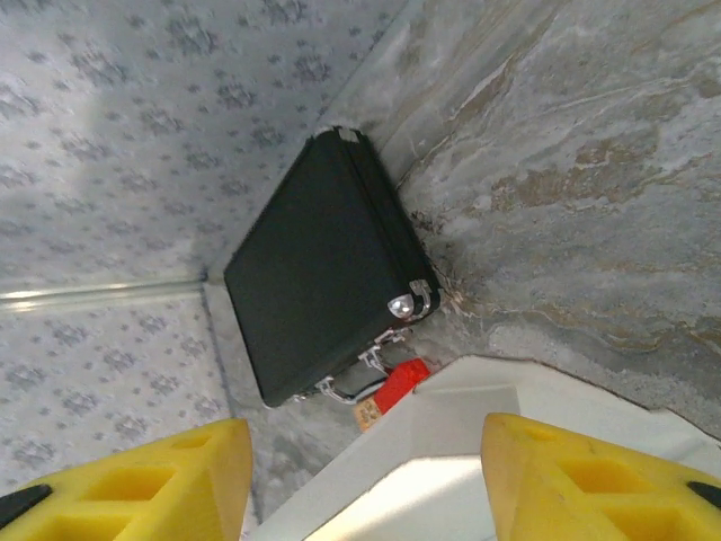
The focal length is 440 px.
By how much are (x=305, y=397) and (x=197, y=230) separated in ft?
1.150

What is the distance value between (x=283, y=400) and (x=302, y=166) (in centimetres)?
27.8

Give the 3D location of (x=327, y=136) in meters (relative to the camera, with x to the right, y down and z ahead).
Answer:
(-0.033, -0.128, 0.419)

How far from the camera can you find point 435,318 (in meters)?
0.414

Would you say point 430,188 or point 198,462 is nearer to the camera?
point 198,462

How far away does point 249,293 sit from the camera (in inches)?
22.00

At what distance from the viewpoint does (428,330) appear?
42.3 centimetres

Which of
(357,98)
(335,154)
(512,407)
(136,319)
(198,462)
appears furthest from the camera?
(136,319)

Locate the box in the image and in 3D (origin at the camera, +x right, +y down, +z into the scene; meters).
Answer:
(445, 431), at (0.027, 0.052, 0.142)

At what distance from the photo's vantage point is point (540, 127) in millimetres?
323

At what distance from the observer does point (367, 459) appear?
6.60 inches

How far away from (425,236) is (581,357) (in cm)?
17.1

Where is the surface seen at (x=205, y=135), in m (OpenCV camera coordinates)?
(-0.184, -0.159, 0.516)

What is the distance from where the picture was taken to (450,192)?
0.390 m

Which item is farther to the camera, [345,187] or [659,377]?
[345,187]

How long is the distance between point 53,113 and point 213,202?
25.4 cm

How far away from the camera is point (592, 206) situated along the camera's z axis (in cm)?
30.0

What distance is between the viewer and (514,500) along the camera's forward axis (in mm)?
76
